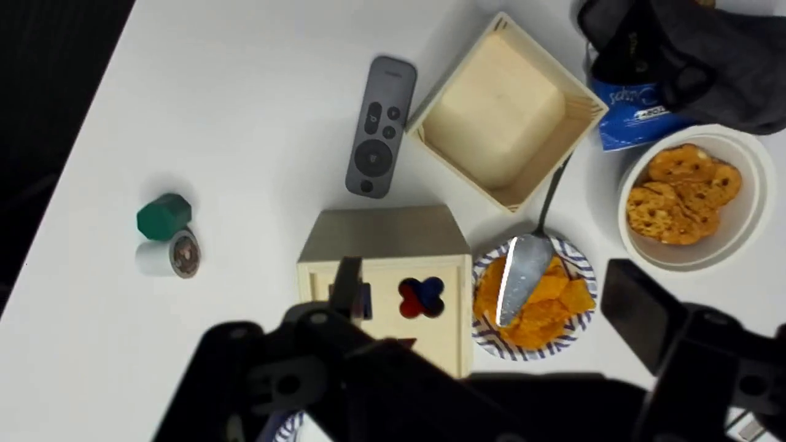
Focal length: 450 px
To fit around the green block @ <164, 215>, the fingers should spread five centimetres.
The z-distance from the camera to the green block @ <164, 215> is forty-four centimetres.
